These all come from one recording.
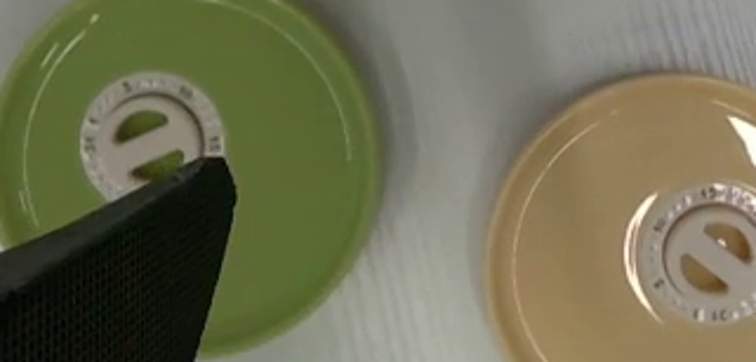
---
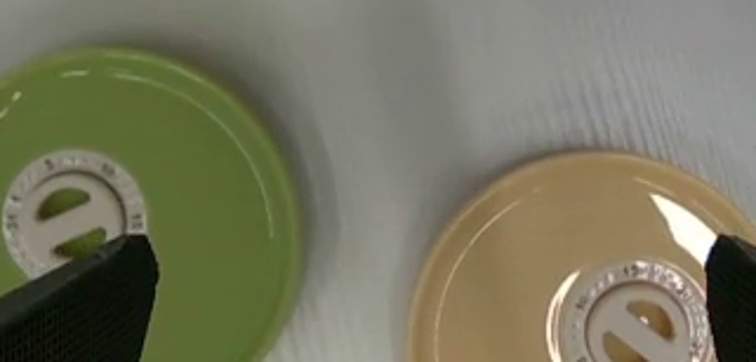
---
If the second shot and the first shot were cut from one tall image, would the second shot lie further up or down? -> up
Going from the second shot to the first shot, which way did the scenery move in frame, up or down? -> up
